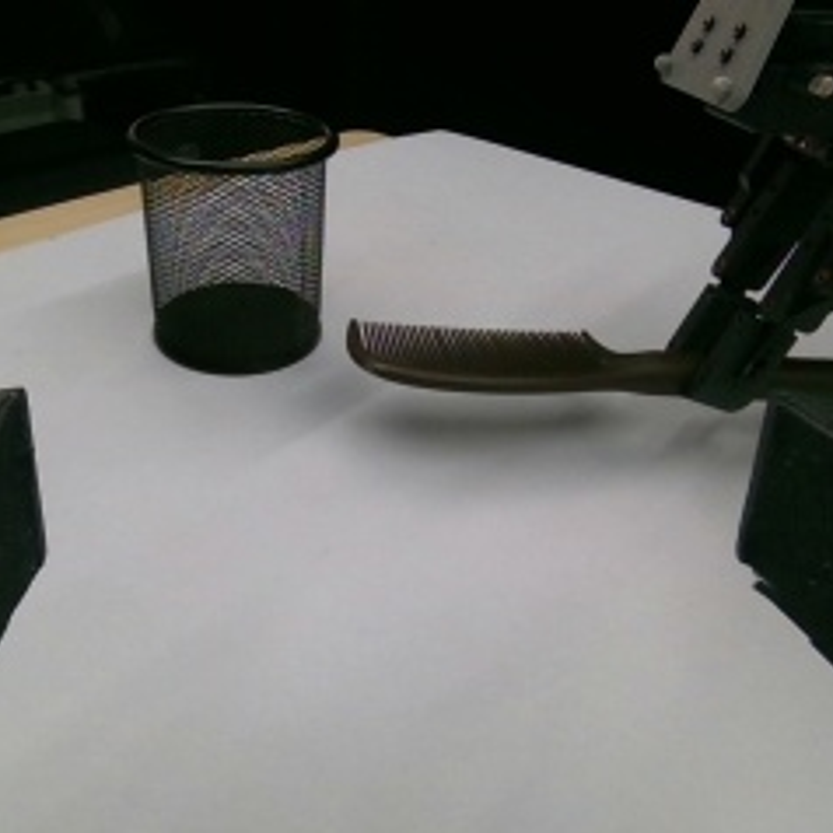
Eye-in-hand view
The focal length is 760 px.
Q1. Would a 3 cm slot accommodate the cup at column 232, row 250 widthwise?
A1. nope

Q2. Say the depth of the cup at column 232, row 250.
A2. about 32 cm

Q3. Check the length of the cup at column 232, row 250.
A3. about 13 cm

